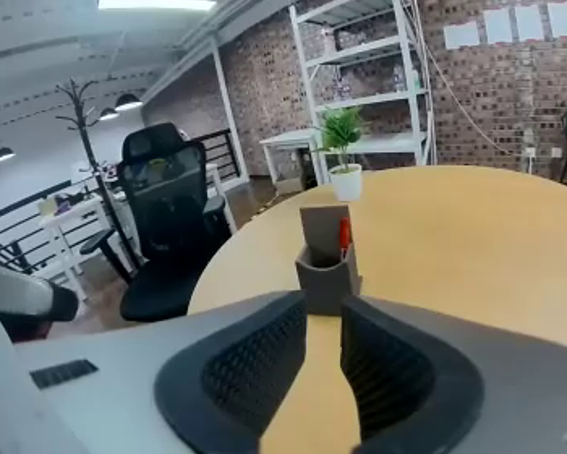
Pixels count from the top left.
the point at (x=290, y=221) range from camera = 728 mm
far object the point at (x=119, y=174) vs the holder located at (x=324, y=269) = The point at (x=119, y=174)
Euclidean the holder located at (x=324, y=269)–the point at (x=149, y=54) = 5226 mm
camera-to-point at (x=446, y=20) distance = 1299 mm
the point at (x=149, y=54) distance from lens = 3651 mm
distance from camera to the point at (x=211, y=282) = 557 mm
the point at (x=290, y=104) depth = 2907 mm
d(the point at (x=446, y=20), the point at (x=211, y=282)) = 2464 mm
